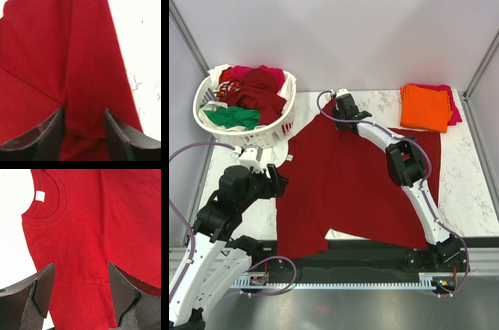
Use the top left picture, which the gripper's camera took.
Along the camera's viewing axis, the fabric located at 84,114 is 15 cm out.
